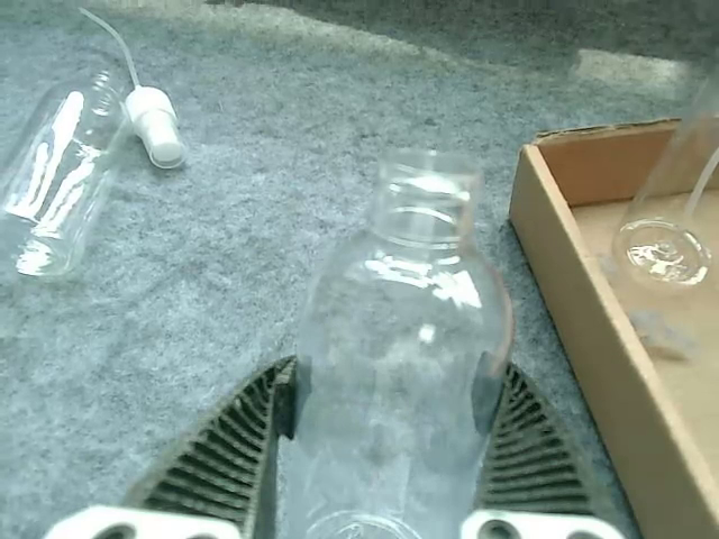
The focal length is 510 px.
measured depth of the cardboard box at (562, 282):
18.2 cm.
lens-to-point at (683, 257) distance:
21.3 cm.
3D dist the point at (682, 209) to the point at (11, 194):
31.8 cm.
the point at (64, 136) distance from viewpoint:
27.2 cm.
the point at (410, 84) camera range:
29.2 cm.
the point at (567, 64) depth estimate:
29.9 cm.
